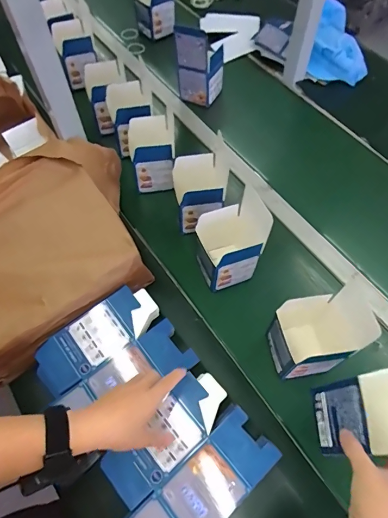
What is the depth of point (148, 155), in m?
0.705
